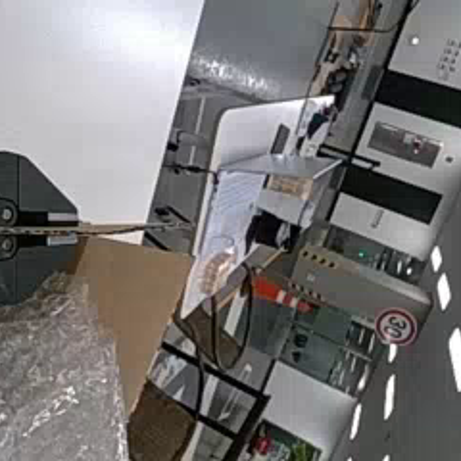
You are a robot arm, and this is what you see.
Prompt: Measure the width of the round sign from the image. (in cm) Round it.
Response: 46 cm.

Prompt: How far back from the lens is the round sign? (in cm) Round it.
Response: 474 cm.

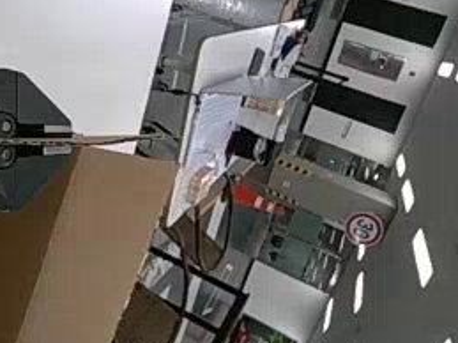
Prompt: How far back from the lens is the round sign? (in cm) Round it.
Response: 476 cm.

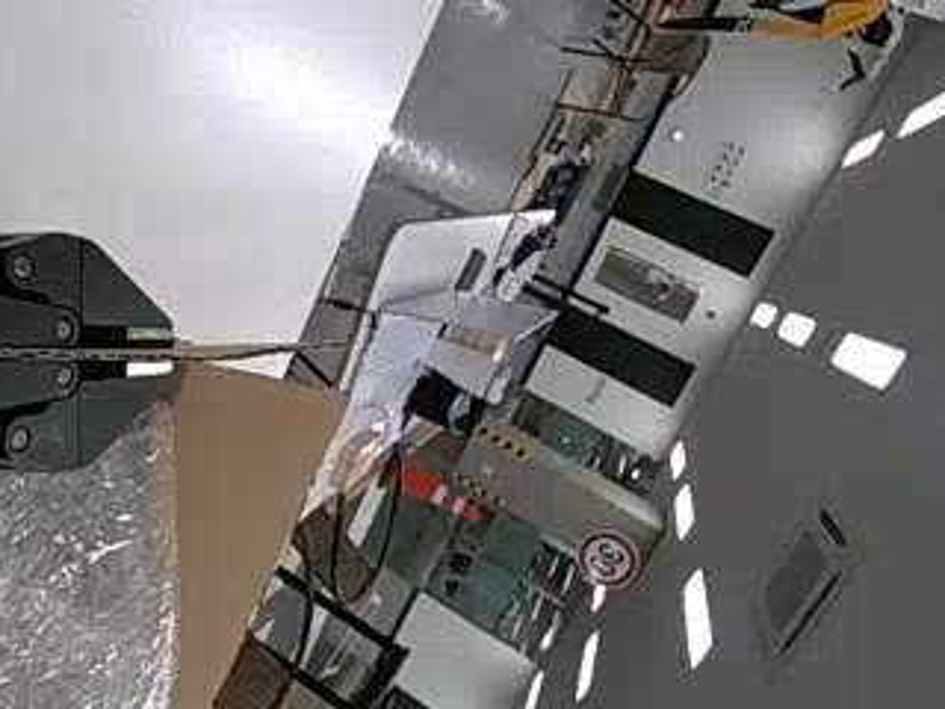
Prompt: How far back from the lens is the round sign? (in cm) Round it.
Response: 479 cm.

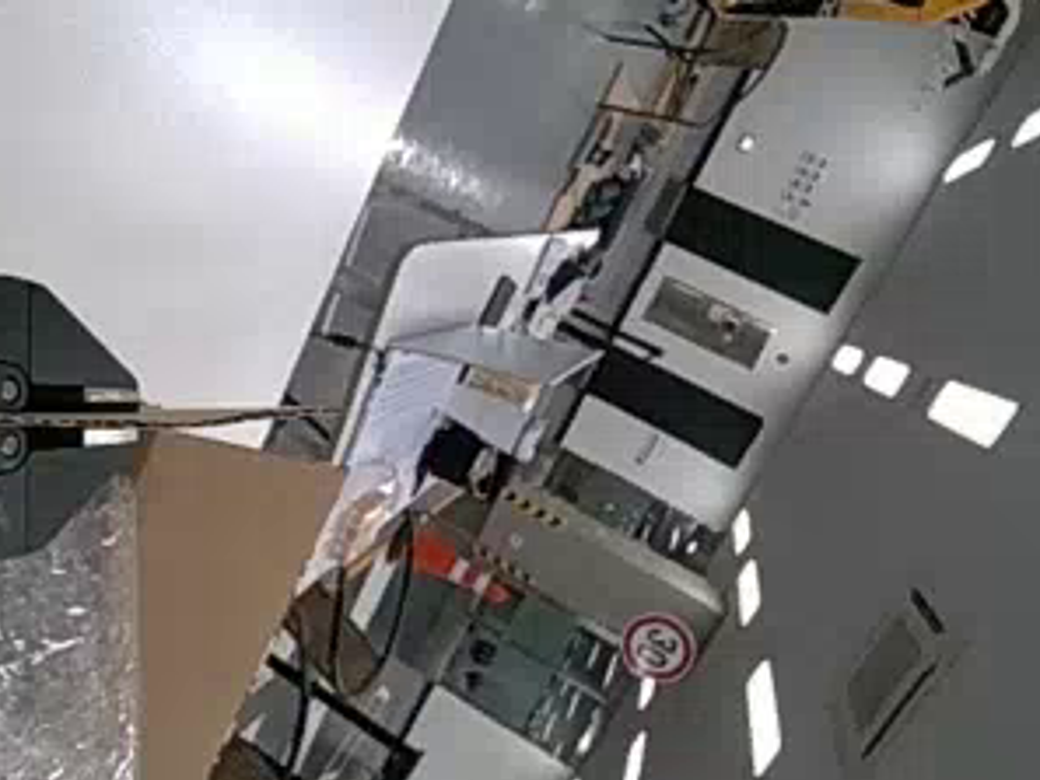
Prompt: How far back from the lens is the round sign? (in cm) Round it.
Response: 481 cm.

